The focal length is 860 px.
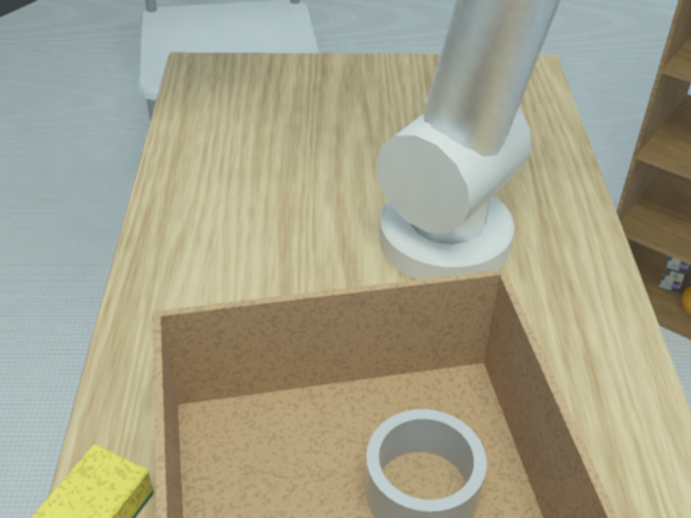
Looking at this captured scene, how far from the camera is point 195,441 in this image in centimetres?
75.0

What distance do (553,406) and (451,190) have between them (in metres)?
0.248

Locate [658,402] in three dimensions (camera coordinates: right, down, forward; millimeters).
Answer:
(288, 132, 790)

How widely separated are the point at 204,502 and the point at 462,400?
246 mm

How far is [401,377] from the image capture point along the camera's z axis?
0.804m

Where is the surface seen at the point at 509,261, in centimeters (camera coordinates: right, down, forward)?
(17.7, 0.3, 92.6)

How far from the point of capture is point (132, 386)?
797 millimetres

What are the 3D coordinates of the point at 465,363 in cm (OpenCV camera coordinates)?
(11.3, 9.9, 81.3)

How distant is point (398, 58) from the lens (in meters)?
1.237

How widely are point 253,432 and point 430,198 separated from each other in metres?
0.278

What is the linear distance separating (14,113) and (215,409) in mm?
2248

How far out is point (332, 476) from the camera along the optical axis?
0.725 m

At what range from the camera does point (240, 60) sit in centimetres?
122.7

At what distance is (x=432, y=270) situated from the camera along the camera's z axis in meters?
0.882

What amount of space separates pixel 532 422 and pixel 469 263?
220mm

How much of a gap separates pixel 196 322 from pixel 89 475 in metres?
0.147

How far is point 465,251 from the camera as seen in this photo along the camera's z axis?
886mm

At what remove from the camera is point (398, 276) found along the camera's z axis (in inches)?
35.71
